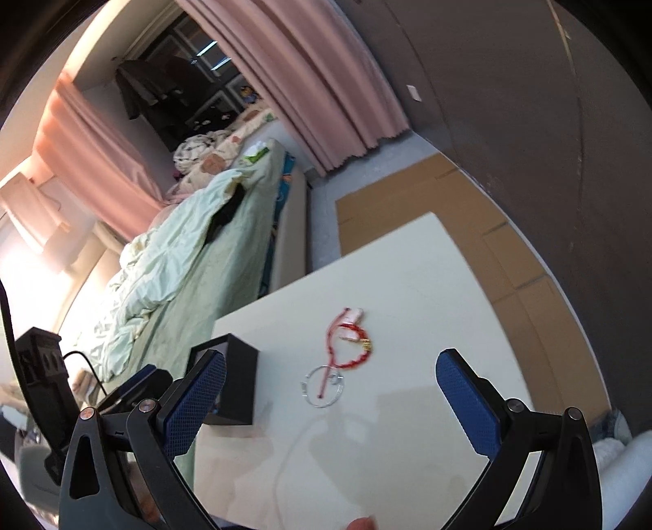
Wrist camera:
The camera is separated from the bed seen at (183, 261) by 77.2 centimeters.
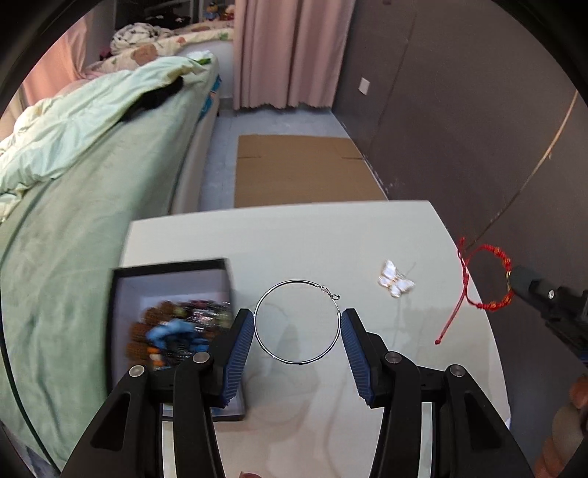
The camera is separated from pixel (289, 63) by 103.0 centimeters.
